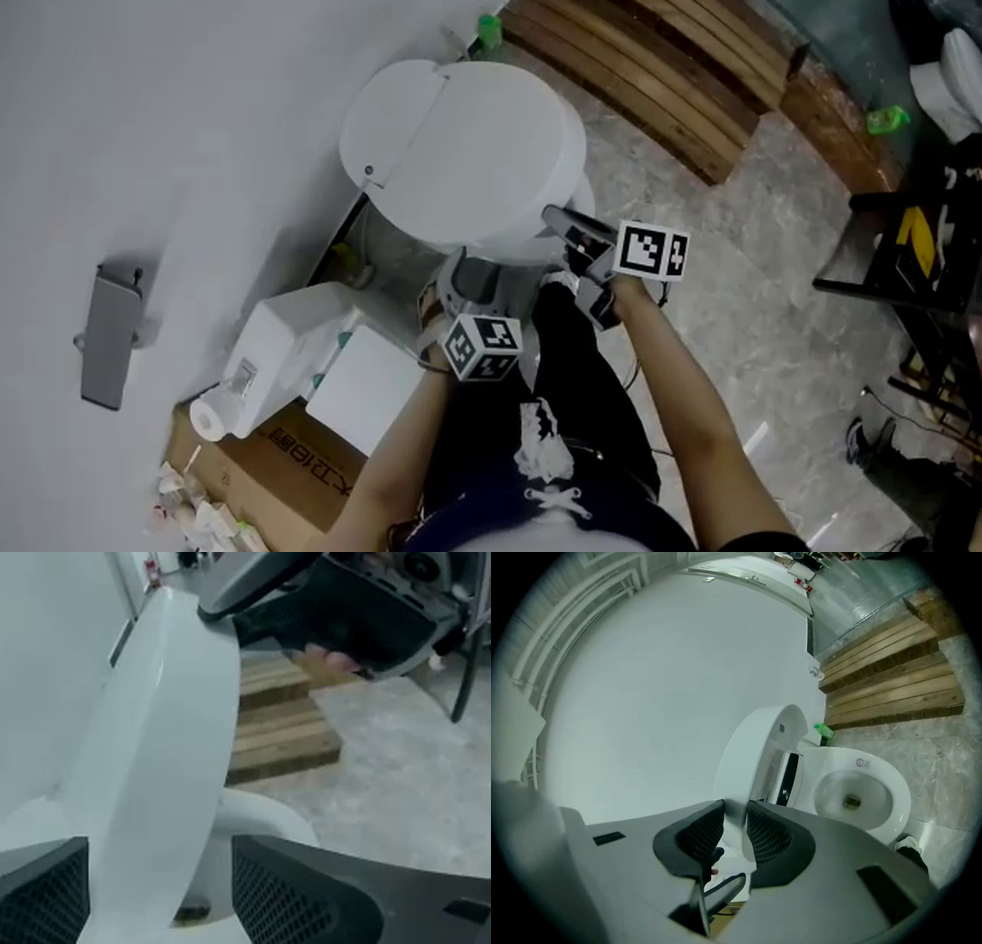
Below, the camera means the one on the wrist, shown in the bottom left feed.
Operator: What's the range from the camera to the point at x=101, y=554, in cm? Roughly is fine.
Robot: roughly 141cm
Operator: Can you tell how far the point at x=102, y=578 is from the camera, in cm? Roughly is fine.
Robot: roughly 141cm
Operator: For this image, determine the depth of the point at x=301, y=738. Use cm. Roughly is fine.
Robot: roughly 113cm
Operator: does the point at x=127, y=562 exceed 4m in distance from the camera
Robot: no
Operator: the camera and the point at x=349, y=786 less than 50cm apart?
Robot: no
